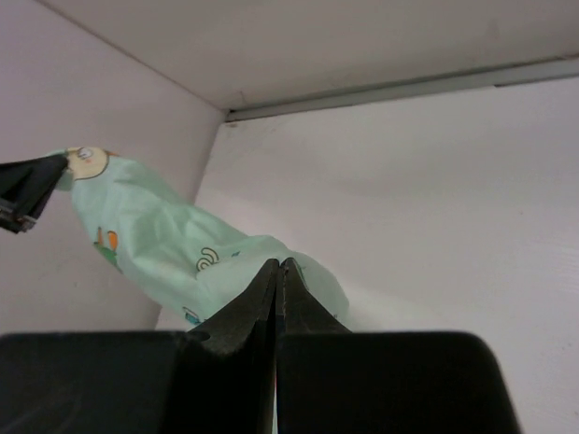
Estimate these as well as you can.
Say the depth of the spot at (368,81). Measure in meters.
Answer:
Roughly 0.60 m.
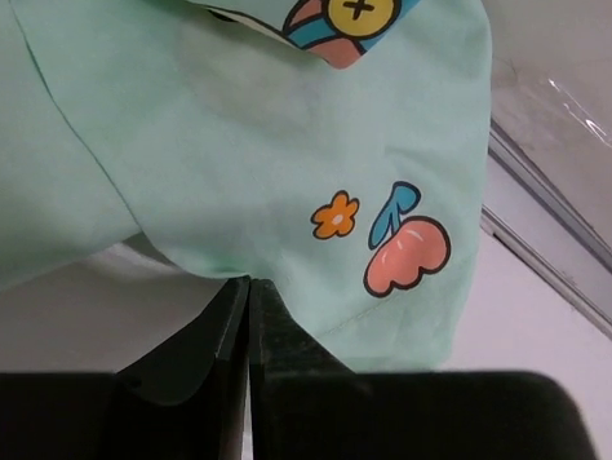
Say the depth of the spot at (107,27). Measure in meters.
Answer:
Roughly 0.11 m.
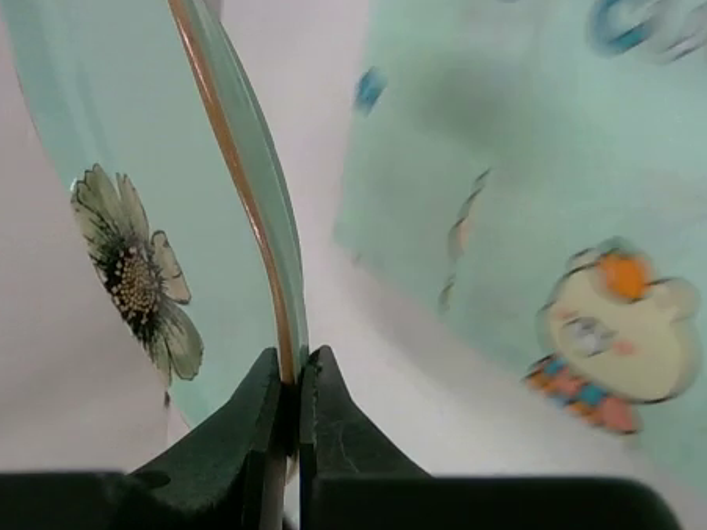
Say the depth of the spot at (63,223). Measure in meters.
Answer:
Roughly 0.64 m.
